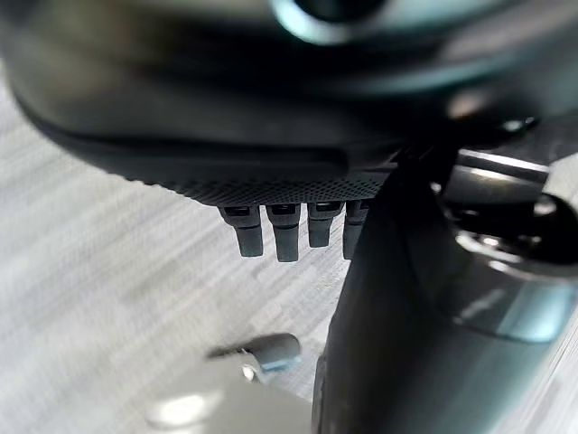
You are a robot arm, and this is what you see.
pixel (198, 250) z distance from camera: 56 centimeters
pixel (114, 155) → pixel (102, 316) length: 58 centimeters
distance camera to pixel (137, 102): 5 centimeters
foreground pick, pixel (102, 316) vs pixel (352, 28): pixel (352, 28)
